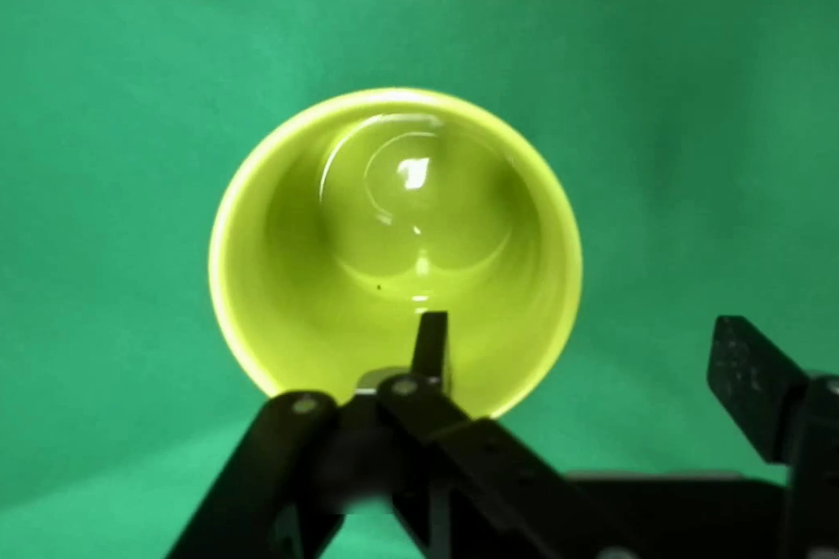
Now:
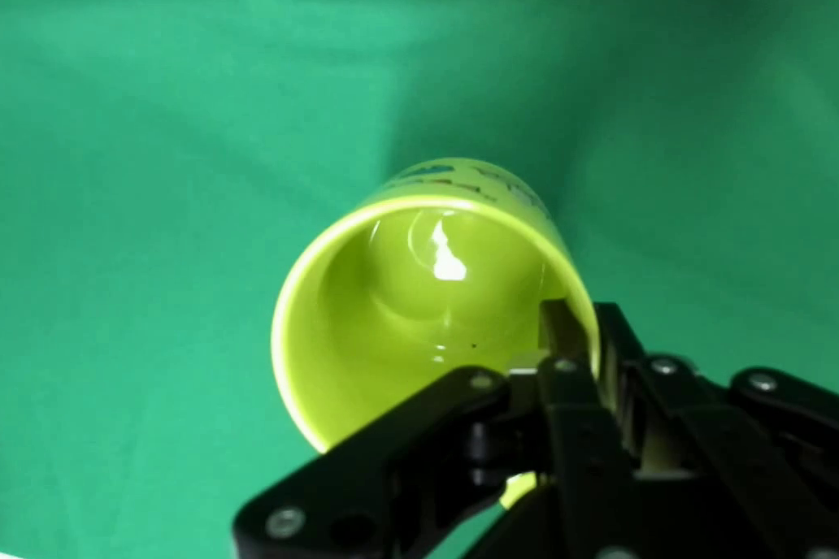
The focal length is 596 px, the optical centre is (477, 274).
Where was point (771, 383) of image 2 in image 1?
on the gripper
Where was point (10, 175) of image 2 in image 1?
out of view
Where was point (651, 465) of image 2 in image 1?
on the gripper
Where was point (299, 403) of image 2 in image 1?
moved
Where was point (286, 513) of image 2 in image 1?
on the gripper
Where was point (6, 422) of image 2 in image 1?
out of view
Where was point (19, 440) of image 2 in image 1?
out of view
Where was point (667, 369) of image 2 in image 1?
on the gripper
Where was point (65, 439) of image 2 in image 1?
out of view
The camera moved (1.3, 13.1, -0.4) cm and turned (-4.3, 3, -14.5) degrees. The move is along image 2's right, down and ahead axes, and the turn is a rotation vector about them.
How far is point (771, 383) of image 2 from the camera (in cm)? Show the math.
Same point in image 1: it moves with the camera, so can't triangulate
Estimated depth: about 11.8 cm
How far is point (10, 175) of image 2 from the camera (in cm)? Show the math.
Same point in image 1: out of view, so can't triangulate
Estimated depth: about 28.5 cm
